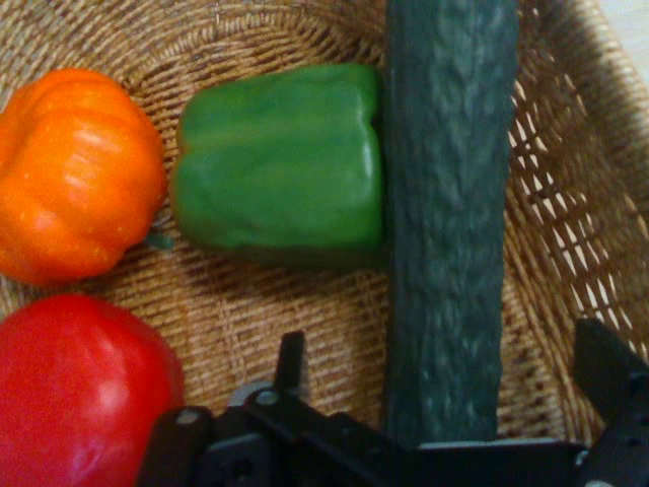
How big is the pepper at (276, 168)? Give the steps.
True size ≈ 6.3 cm
Endpoints: (274, 74), (278, 259)
Size in pixels = √((278 − 274)² + (259 − 74)²) = 185 px
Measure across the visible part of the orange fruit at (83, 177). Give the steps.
True size ≈ 7.6 cm
Endpoints: (83, 69), (83, 278)
Size in pixels = 278 − 69 = 209 px
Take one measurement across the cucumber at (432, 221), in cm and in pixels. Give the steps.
True size ≈ 3.3 cm
Endpoints: (389, 220), (503, 225)
Size in pixels = √((503 − 389)² + (225 − 220)²) = 114 px
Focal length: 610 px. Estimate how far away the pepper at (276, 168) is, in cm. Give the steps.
Distance from the camera = focal length × true size / size in pixels = 610 × 6.3 / 185 = 20.8 cm
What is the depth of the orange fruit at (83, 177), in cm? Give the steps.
Distance from the camera = focal length × true size / size in pixels = 610 × 7.6 / 209 = 22.2 cm
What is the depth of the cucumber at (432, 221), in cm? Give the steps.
Distance from the camera = focal length × true size / size in pixels = 610 × 3.3 / 114 = 17.7 cm
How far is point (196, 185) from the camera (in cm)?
20.5
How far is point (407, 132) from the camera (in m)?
0.176
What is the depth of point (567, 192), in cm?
20.7
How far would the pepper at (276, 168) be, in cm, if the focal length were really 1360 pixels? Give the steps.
Distance from the camera = focal length × true size / size in pixels = 1360 × 6.3 / 185 = 46.3 cm
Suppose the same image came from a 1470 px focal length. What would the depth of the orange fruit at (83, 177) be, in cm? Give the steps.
Distance from the camera = focal length × true size / size in pixels = 1470 × 7.6 / 209 = 53.5 cm
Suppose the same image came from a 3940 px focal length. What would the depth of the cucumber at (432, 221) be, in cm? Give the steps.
Distance from the camera = focal length × true size / size in pixels = 3940 × 3.3 / 114 = 114.1 cm
